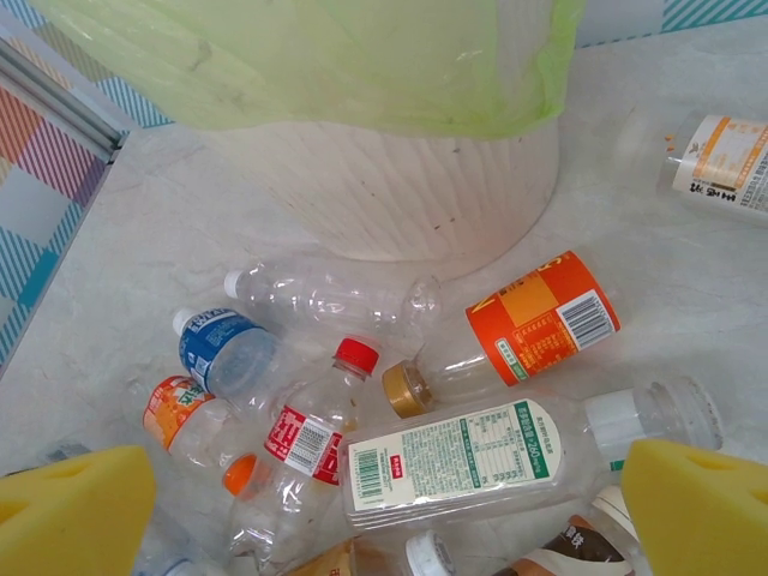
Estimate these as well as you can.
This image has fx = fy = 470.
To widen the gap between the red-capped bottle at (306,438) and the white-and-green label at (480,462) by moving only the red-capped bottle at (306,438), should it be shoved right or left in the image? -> Left
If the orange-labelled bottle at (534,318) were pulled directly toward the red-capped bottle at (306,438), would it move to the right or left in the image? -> Left
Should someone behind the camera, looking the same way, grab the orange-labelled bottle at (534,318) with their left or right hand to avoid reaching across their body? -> Right
